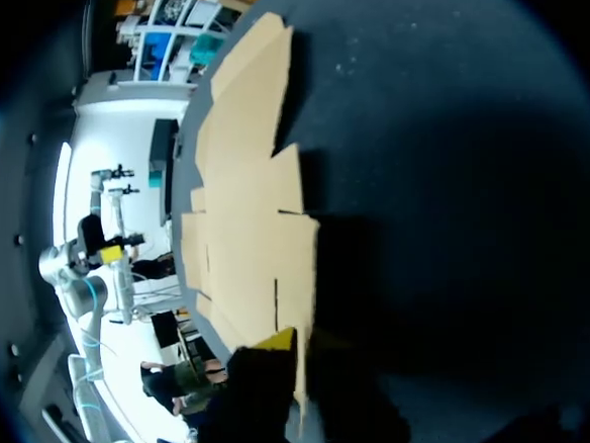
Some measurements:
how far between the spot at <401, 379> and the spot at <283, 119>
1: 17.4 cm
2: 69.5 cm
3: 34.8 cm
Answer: 1
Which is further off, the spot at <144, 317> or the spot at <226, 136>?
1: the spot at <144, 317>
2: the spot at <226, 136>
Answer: 1
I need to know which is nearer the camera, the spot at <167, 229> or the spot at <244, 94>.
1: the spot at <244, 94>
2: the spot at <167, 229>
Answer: 1
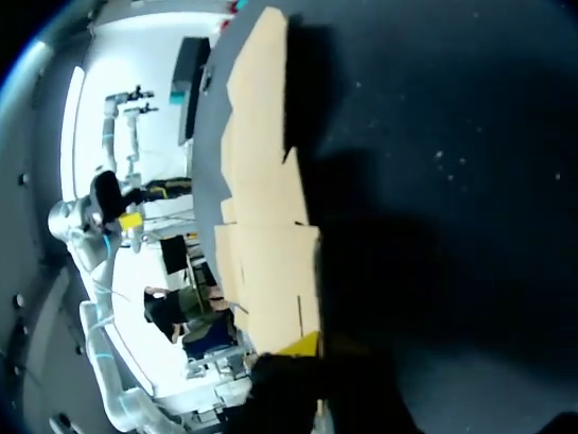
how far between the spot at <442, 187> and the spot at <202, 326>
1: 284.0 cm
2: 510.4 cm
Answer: 1
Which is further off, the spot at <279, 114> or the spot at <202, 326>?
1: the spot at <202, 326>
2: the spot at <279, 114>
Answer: 1
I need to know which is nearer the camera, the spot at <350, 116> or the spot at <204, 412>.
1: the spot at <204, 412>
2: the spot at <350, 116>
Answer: 2
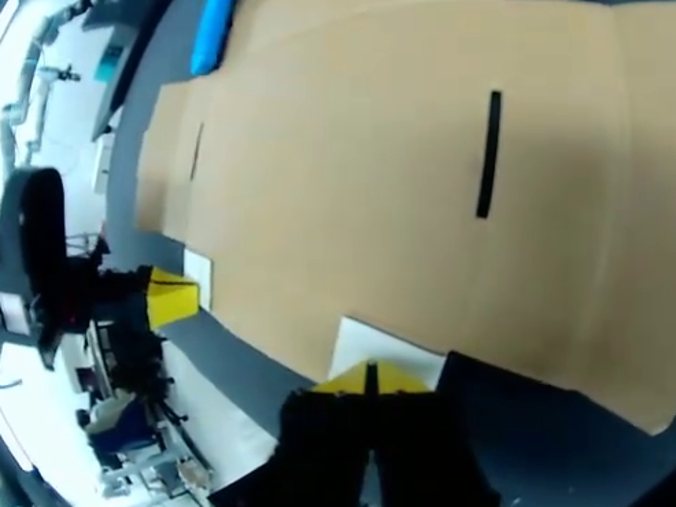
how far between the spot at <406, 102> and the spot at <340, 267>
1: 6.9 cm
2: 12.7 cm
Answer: 1
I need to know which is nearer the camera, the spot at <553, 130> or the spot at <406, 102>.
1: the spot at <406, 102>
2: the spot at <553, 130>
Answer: 2
